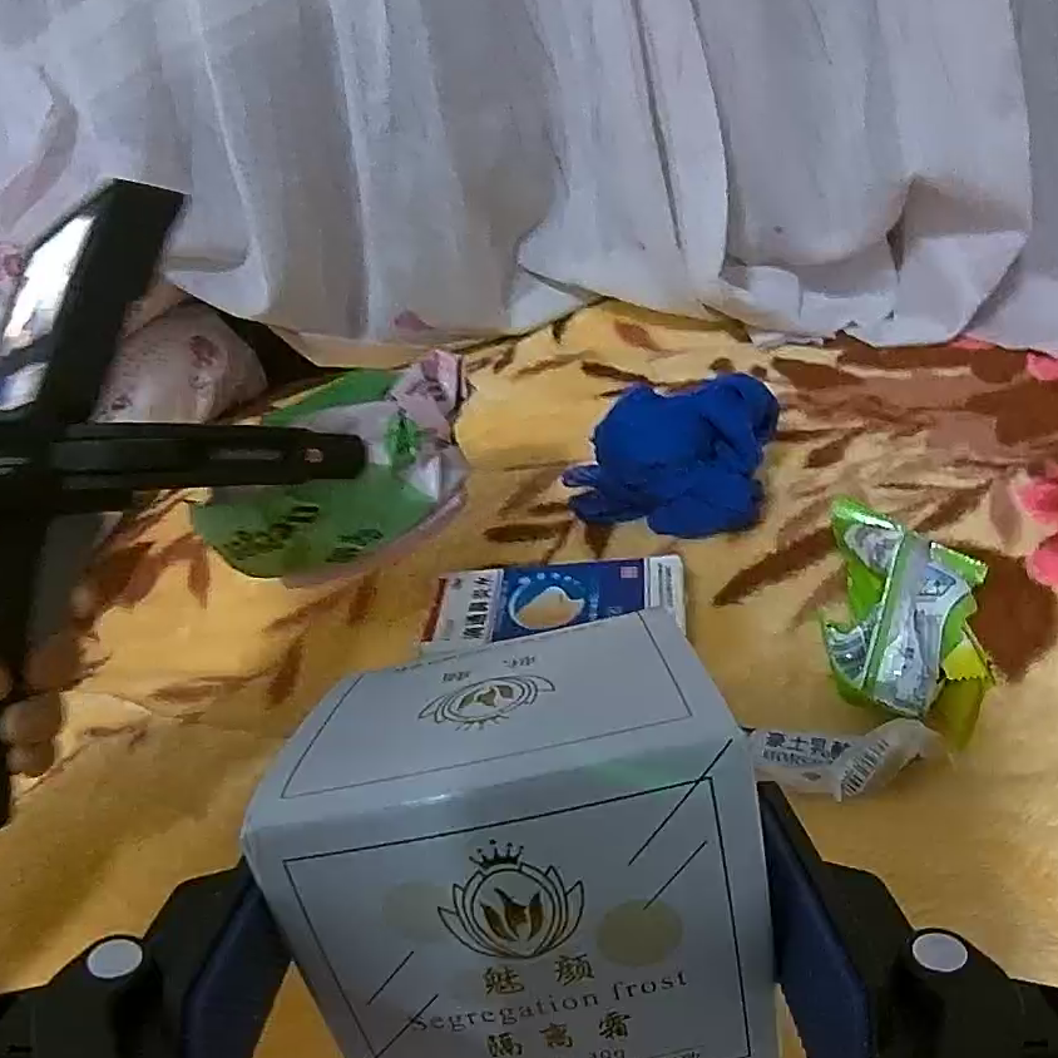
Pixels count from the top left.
Side to side, the width of the blue glove at (682,453) is about 9.0 cm.
In terms of distance to the camera, between the pale blue carton at (525,873) and the small white sachet at (845,754) the larger belongs to the small white sachet.
From the camera's viewpoint, the closer of the white curtain at (588,58) and the green snack wrapper at (901,622) is the green snack wrapper.
